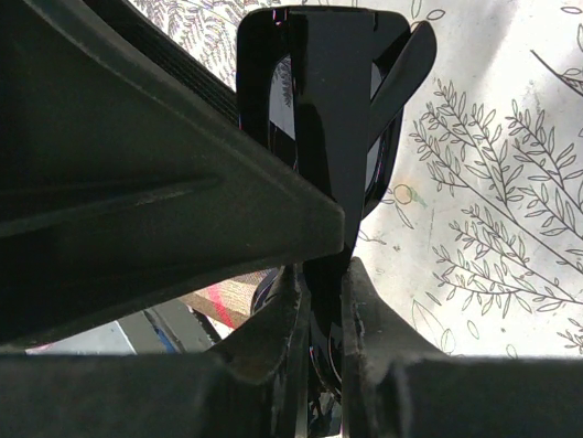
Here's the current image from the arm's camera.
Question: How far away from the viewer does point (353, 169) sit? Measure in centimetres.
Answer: around 11.8 cm

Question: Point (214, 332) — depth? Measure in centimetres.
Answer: around 32.7 cm

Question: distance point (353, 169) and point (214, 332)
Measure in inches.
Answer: around 9.3 in

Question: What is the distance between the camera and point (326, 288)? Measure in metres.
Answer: around 0.116 m

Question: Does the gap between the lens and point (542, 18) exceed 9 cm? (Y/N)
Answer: Y

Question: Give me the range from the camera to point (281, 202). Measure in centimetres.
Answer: around 10.8 cm

